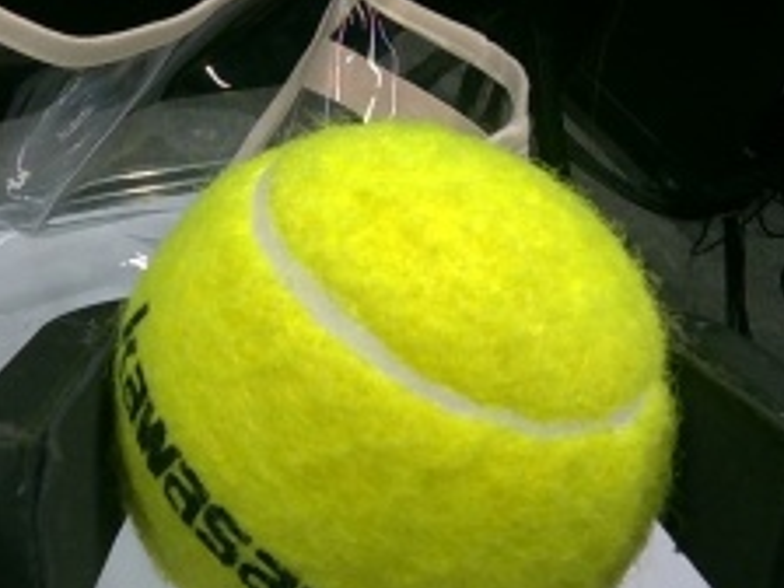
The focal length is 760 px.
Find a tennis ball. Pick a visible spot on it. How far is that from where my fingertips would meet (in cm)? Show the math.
Where the fingertips would meet: at (374, 351), depth: about 11.2 cm
Tennis ball: at (393, 404), depth: about 6.6 cm
Forward = object depth - fingertip depth = 6.6 - 11.2 = -4.6 cm
Right of the fingertips: about -0.2 cm
Down from the fingertips: about 0.2 cm
Total distance = sqrt(forward^2 + right^2 + down^2) = sqrt((-4.6)^2 + (-0.2)^2 + 0.2^2) = 4.6 cm
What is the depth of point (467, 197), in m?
0.077
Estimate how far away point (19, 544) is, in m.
0.068
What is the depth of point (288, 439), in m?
0.069
